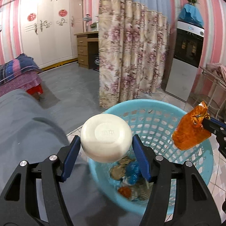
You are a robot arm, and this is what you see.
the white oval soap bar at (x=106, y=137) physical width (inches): 2
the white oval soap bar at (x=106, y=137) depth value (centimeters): 11
